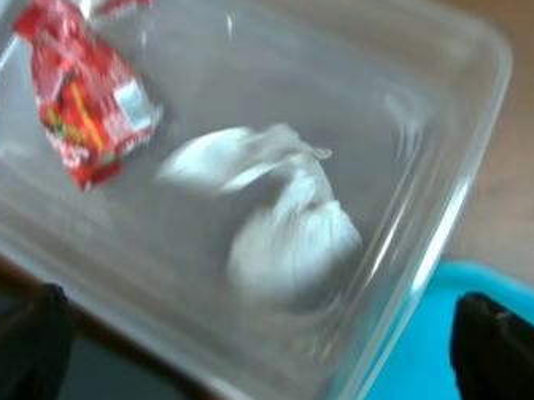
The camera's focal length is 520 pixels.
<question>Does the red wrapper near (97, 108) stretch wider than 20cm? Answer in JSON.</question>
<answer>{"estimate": false}</answer>
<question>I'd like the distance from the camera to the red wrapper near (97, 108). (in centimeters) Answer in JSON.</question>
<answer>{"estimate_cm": 32.5}</answer>
